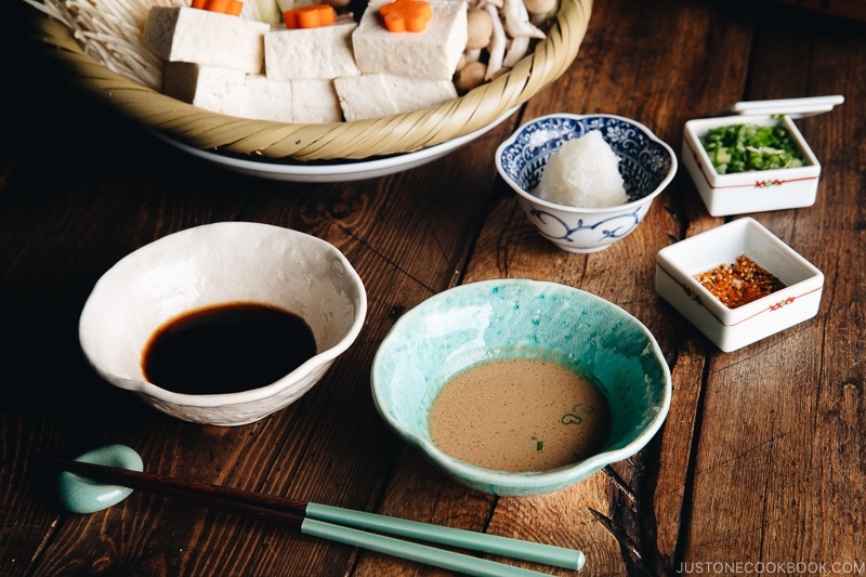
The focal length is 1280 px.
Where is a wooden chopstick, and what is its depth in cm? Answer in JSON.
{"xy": [344, 524], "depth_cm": 51.4}
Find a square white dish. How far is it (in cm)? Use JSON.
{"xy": [750, 313], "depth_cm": 57.1}
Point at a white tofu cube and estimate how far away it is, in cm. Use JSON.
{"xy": [228, 91], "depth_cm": 65.0}
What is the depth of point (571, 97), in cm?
75.2
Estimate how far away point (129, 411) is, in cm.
57.6
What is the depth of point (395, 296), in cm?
62.4
